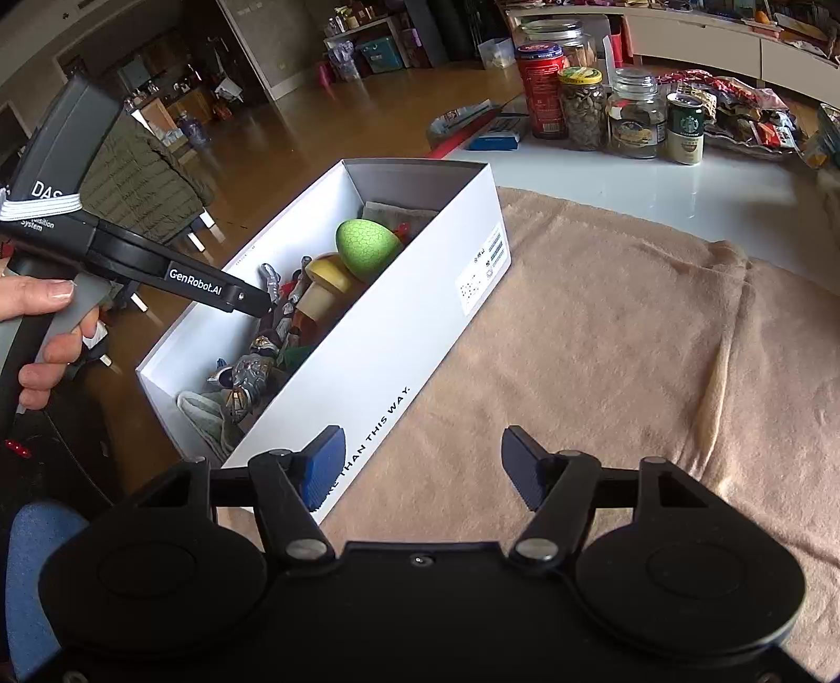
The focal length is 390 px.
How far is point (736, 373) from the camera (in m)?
0.235
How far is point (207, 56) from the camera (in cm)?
360.0
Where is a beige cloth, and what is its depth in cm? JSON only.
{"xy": [625, 338], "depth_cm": 29.4}
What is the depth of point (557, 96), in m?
0.476
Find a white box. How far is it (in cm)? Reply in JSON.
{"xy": [363, 375], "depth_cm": 26.4}
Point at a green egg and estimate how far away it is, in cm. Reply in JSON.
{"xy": [368, 247], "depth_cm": 30.1}
